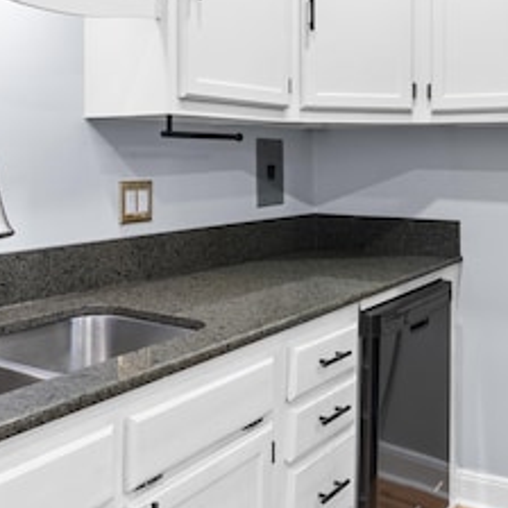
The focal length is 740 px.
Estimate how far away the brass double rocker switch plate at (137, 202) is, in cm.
217.6
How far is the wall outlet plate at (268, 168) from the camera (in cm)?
278.3
